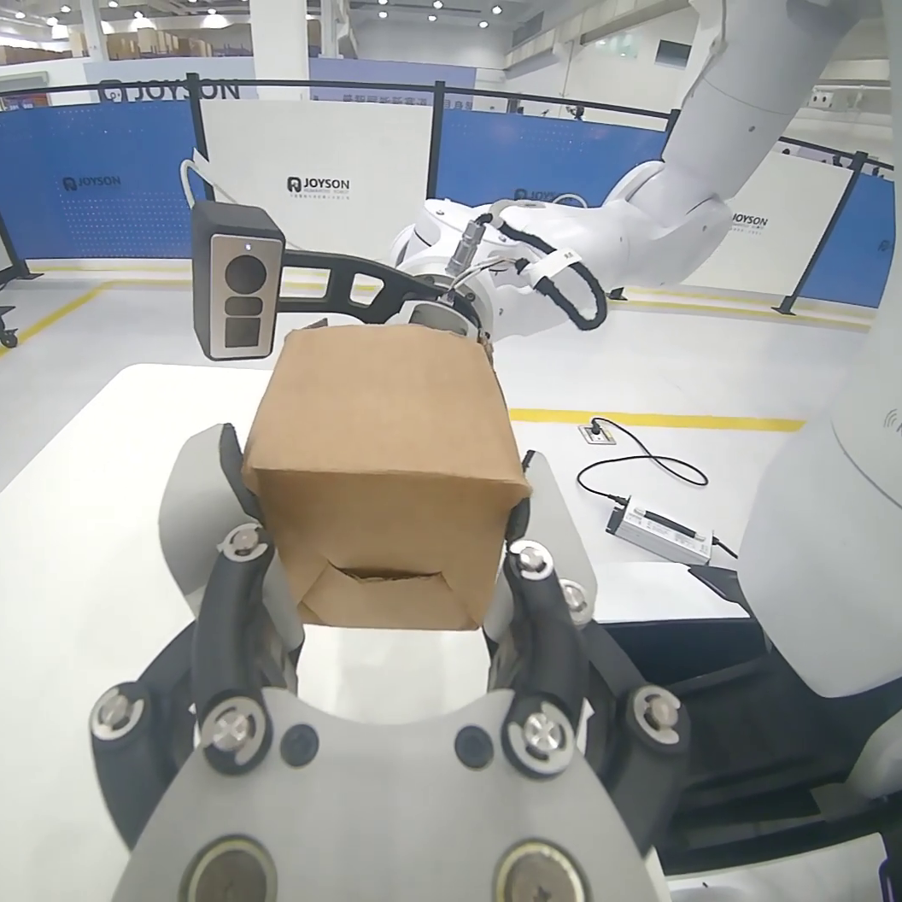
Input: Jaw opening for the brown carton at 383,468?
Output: 0.068 m
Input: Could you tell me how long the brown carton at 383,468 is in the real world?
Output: 0.098 m
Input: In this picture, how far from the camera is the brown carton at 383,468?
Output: 0.097 m
